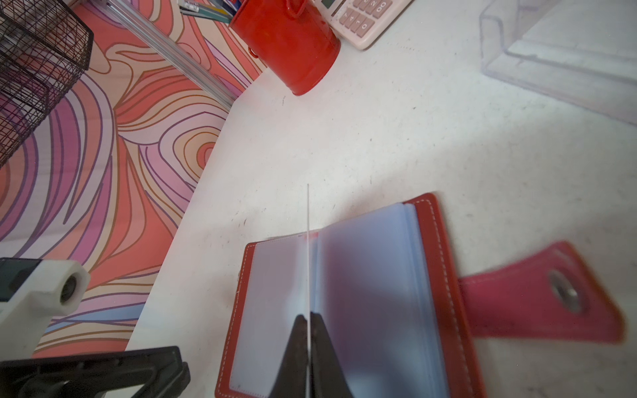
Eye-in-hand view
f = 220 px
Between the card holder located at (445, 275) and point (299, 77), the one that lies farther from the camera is point (299, 77).
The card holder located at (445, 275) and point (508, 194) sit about 1.8 inches from each other.
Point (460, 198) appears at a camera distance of 4.5 inches.
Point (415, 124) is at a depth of 6.1 inches.
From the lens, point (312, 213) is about 7.6 inches away.
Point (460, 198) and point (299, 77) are 9.9 inches apart.
